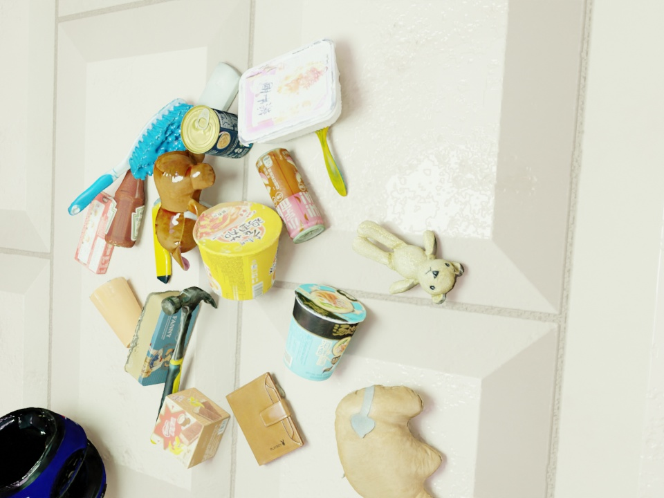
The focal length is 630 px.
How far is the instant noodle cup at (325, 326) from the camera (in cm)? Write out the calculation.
Edges: (341, 290), (293, 373)
True size across the line of sight ≈ 14.5 cm
Apparent size = sqrt((341 - 293)^2 + (373 - 290)^2) = 96 px
Depth = focal length * true size / apparent size = 630 * 14.5 / 96 = 95.2 cm
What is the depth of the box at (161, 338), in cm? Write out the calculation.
Edges: (176, 290), (144, 386)
True size across the line of sight ≈ 18.1 cm
Apparent size = sqrt((176 - 144)^2 + (386 - 290)^2) = 101 px
Depth = focal length * true size / apparent size = 630 * 18.1 / 101 = 112.9 cm
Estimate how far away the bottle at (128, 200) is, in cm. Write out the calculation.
Edges: (131, 163), (114, 246)
True size across the line of sight ≈ 15.9 cm
Apparent size = sqrt((131 - 114)^2 + (246 - 163)^2) = 85 px
Depth = focal length * true size / apparent size = 630 * 15.9 / 85 = 117.8 cm
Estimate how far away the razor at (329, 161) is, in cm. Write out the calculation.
Edges: (321, 128), (342, 196)
True size across the line of sight ≈ 10.8 cm
Apparent size = sqrt((342 - 321)^2 + (196 - 128)^2) = 71 px
Depth = focal length * true size / apparent size = 630 * 10.8 / 71 = 95.8 cm
